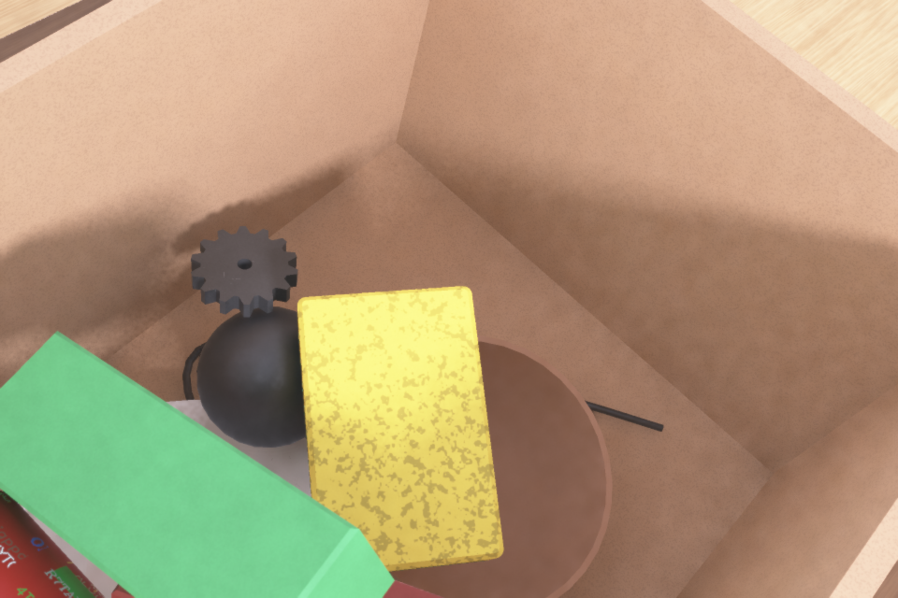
(1) Between pixel (198, 434) and pixel (74, 331), which is further from where the shot was taken?
Solution: pixel (74, 331)
(2) From the viewpoint of this shot, is the sponge at (400, 423) under 60 cm away? Yes or no?
Solution: yes
(3) Distance of the gear at (244, 271) from the lens? Roughly is fine.
Solution: about 46 cm
(4) Check whether the distance from the camera to the ball at (254, 378) is below 57 cm. Yes or no?
Solution: yes
(5) Give the 3D distance separating the ball at (254, 378) and pixel (188, 309). Roughly is fine.
Solution: about 11 cm
